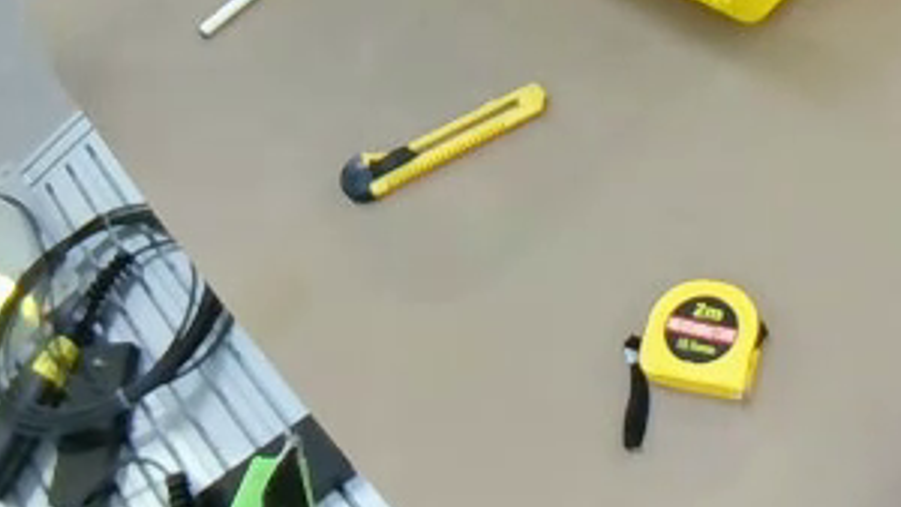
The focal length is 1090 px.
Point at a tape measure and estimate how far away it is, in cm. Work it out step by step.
Location: (704, 334)
Endpoints: (631, 380), (758, 318)
Apparent size = sqrt((758 - 631)^2 + (380 - 318)^2) = 141 px
True size: about 7.4 cm
Distance from the camera = focal length * true size / apparent size = 1090 * 7.4 / 141 = 57.2 cm
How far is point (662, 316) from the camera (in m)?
0.560
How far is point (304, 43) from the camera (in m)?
0.806
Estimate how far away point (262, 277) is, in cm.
68.0
